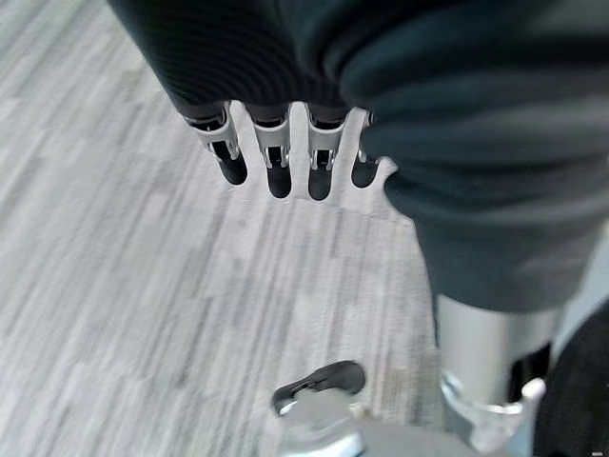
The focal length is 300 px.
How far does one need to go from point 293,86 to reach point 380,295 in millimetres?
567

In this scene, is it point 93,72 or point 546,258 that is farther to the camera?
point 93,72

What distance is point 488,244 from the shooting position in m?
0.062

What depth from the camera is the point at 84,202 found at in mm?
629

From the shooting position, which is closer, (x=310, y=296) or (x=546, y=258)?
(x=546, y=258)

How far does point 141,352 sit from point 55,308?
0.185 metres

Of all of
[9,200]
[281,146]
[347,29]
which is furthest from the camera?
[9,200]

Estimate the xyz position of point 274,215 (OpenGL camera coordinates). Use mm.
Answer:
(-80, 66, -651)

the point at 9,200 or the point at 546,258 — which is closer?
the point at 546,258

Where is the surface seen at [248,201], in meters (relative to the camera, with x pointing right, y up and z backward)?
(-0.138, 0.098, -0.657)

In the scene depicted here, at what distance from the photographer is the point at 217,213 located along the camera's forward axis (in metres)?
0.642

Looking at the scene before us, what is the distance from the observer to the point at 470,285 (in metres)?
0.072

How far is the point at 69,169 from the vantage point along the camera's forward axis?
0.651m

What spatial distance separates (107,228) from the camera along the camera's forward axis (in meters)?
0.614

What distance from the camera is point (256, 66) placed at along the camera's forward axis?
0.228 feet

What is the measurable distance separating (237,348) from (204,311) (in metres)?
0.096

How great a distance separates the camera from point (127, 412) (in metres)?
0.513

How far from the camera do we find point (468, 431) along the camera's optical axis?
0.108 meters

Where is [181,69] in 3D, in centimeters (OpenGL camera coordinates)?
(-3.3, 4.4, -7.5)

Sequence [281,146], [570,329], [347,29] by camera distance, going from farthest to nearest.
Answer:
1. [570,329]
2. [281,146]
3. [347,29]

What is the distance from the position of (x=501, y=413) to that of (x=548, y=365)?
0.97 inches

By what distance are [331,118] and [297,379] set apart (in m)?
0.520
